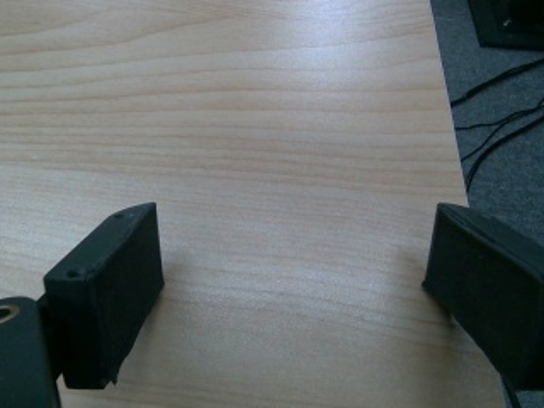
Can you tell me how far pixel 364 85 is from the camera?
14.2 cm

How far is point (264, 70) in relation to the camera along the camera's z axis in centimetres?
14.5

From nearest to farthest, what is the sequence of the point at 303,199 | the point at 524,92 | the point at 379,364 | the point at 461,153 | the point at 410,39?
the point at 379,364 → the point at 303,199 → the point at 410,39 → the point at 461,153 → the point at 524,92

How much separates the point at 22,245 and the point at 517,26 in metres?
1.691

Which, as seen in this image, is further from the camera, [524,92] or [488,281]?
[524,92]

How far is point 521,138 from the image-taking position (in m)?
1.097

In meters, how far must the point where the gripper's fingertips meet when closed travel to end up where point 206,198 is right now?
0.029

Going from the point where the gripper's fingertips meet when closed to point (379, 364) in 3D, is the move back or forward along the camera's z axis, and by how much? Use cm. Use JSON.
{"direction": "back", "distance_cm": 1.8}

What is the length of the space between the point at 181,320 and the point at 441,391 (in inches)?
2.70

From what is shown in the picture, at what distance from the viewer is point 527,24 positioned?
1.342 meters

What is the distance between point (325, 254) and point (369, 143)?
1.76 inches

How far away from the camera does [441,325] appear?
10.0 centimetres

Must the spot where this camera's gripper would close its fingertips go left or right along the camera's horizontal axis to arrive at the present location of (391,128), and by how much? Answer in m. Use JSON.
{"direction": "right", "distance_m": 0.036}

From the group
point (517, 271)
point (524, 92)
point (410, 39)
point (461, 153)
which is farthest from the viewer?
point (524, 92)

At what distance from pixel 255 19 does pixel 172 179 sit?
0.285ft

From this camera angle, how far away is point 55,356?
61 mm

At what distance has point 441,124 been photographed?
133mm

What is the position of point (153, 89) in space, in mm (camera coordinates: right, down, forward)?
(-45, -44, 140)

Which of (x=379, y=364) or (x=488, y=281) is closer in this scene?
(x=488, y=281)

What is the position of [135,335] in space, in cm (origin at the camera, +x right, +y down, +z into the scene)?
(-2.8, 2.7, 7.6)

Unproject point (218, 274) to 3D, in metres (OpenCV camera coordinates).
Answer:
(-0.015, 0.020, 0.106)

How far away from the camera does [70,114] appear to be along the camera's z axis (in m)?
0.133

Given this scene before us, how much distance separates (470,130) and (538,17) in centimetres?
64.3

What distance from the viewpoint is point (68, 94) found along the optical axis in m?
0.138

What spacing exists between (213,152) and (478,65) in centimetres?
140.7

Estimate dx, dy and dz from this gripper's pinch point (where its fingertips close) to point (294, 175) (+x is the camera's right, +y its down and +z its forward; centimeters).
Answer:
(0.1, -1.6, 0.9)
